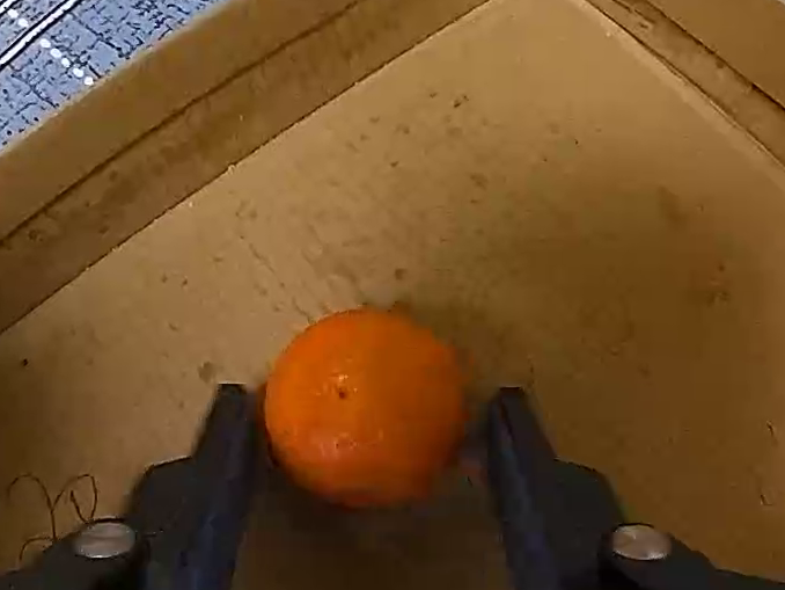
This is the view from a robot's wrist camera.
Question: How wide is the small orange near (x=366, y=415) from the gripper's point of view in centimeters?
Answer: ~3.2cm

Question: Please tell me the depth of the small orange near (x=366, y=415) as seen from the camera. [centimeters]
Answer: ~10.5cm

